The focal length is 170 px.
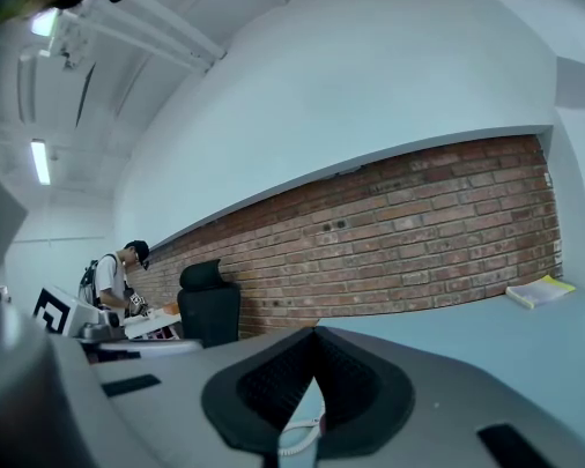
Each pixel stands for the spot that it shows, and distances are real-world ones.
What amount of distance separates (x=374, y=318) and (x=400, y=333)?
173 millimetres

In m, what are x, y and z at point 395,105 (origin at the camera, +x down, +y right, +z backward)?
(-0.504, 0.376, -0.517)

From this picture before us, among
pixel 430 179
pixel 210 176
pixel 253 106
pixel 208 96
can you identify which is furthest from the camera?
pixel 208 96

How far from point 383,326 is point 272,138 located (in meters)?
0.978

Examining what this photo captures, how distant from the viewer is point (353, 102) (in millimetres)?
603

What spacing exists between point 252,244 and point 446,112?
1.124 meters

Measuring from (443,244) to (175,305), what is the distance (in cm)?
199.5

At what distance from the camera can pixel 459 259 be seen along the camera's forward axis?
0.511 metres

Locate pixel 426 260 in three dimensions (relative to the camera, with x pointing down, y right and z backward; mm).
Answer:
(104, 543, -584)

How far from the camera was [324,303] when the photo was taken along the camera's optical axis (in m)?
0.811

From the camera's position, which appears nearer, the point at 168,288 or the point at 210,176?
the point at 210,176

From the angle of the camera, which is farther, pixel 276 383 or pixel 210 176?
pixel 210 176

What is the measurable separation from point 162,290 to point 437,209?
8.538 ft

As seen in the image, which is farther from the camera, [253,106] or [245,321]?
[245,321]

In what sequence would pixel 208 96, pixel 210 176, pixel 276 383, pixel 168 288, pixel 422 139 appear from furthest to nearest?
pixel 168 288
pixel 208 96
pixel 210 176
pixel 422 139
pixel 276 383

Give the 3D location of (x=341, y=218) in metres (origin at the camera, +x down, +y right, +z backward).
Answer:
(-0.070, 0.222, -0.771)

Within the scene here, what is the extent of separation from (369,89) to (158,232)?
1911 mm

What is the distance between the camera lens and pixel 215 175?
1020 mm

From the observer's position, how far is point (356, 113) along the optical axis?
59.8cm

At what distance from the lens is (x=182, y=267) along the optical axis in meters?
1.511

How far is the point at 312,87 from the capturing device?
696mm

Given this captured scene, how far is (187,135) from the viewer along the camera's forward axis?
124.4 centimetres

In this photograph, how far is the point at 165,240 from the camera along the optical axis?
1461 millimetres
